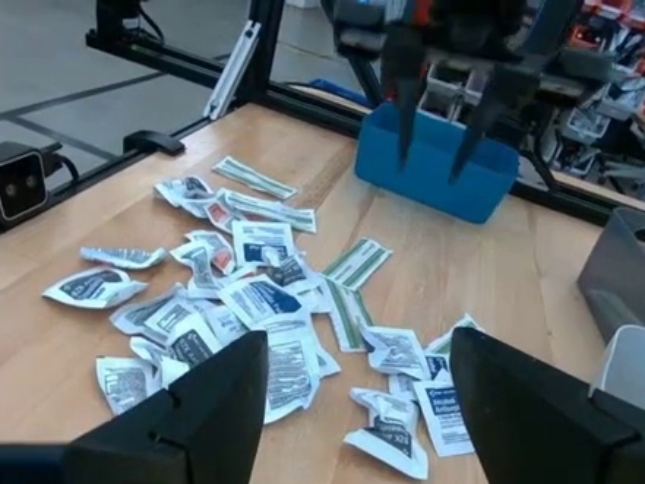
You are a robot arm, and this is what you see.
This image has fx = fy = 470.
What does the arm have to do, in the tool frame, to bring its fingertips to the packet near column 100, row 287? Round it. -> left 15 centimeters; down 7 centimeters; forward 20 centimeters
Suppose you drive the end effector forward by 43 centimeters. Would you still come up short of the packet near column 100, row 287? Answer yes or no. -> no
